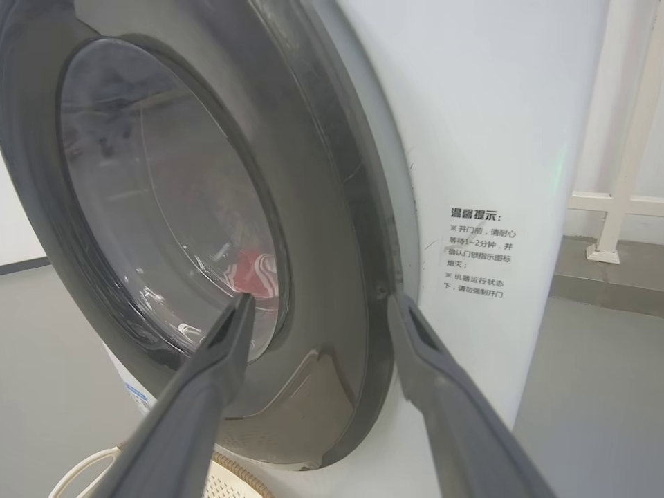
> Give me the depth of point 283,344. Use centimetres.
19.8 centimetres
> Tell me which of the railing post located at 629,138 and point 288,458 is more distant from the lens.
the railing post located at 629,138
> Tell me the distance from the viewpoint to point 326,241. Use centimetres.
14.9 centimetres
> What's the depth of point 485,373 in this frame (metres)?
0.185 metres
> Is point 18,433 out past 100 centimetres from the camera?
nope
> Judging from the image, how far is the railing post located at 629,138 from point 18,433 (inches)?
52.1 inches
